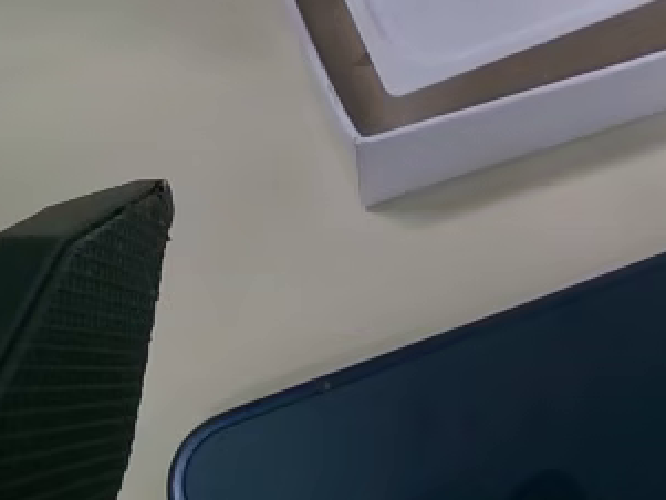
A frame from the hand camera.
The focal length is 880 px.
> What depth would a depth sensor at the camera report for pixel (337, 290)? Measure in centimeters. Tell me briefly.
I'd say 17.4 centimetres.
> Tell me how far into the scene pixel (69, 335) sits, measured from the camera. Measure in centimeters. Tell me briefly.
Estimated at 7.4 centimetres.
> distance camera pixel (445, 125)
Measure in centimeters. Tell me briefly.
About 17.7 centimetres.
> Given pixel (45, 235) and pixel (445, 408), return the one closer to the camera. Tell me briefly.
Pixel (45, 235), I think.
> how far pixel (445, 125) from pixel (248, 476)
Measure in centimeters. Tell me briefly.
Somewhere around 7.7 centimetres.
> what is distance of pixel (574, 355) to the camera
Measure in centimeters. Tell me briefly.
Looks like 15.8 centimetres.
> What's the z-distance of pixel (248, 476) from the camera? Measure in centimeters. Tell me briefly.
Somewhere near 15.4 centimetres.
